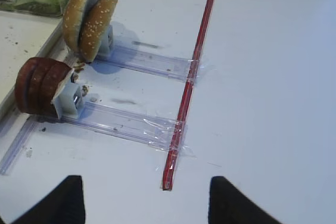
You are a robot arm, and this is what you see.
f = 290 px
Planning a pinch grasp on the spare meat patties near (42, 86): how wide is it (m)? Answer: 0.045
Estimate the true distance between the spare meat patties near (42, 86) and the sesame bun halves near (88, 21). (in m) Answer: 0.093
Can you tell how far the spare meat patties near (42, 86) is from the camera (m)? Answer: 0.297
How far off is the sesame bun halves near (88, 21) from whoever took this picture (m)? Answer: 0.331
